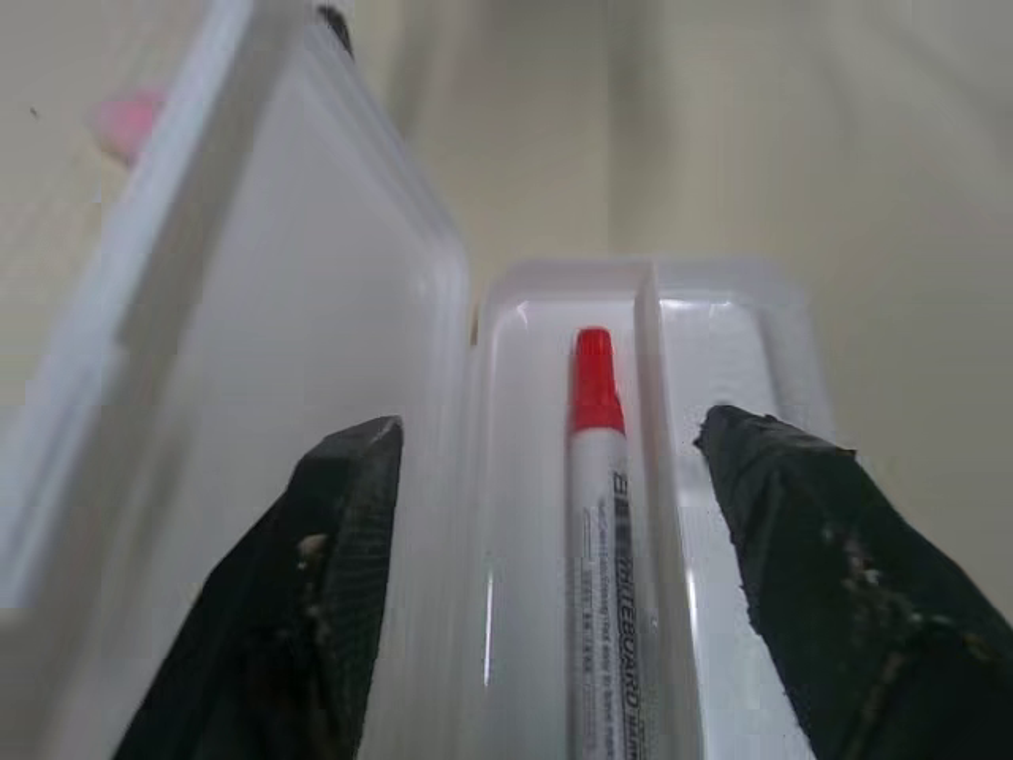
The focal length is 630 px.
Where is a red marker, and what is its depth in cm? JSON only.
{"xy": [607, 721], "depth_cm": 12.6}
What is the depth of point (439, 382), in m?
0.15
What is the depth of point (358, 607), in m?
0.07
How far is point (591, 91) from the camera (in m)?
0.23
